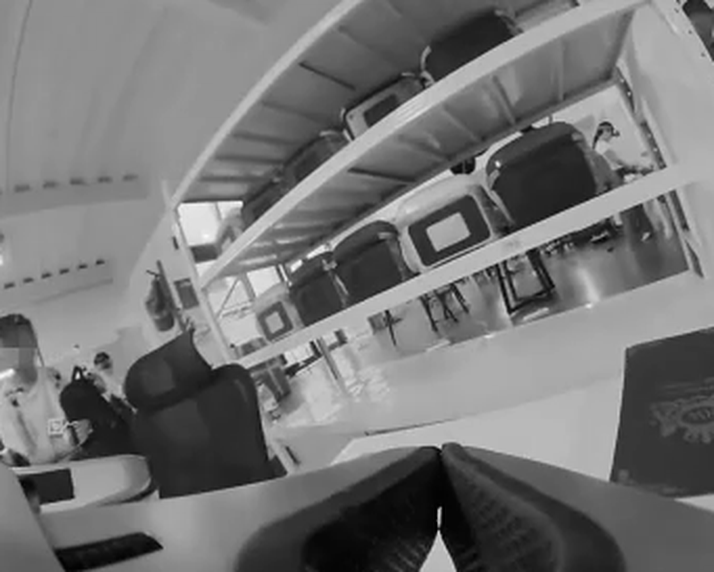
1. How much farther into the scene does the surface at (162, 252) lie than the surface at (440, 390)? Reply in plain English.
Along the optical axis, the surface at (162, 252) is offset behind the surface at (440, 390) by 350 cm.
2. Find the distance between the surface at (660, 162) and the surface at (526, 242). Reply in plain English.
The surface at (660, 162) and the surface at (526, 242) are 86 cm apart.
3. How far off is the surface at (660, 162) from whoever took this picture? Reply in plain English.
The distance from the camera to the surface at (660, 162) is 82 cm.
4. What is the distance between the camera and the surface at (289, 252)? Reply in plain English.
The depth of the surface at (289, 252) is 181 cm.
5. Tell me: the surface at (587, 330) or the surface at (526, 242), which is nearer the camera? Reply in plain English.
Between the surface at (587, 330) and the surface at (526, 242), the lens is nearest to the surface at (526, 242).
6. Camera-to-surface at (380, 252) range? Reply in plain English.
The photo places the surface at (380, 252) at a depth of 111 cm.
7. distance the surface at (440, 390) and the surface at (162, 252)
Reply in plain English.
Between the surface at (440, 390) and the surface at (162, 252), the distance is 484 cm.
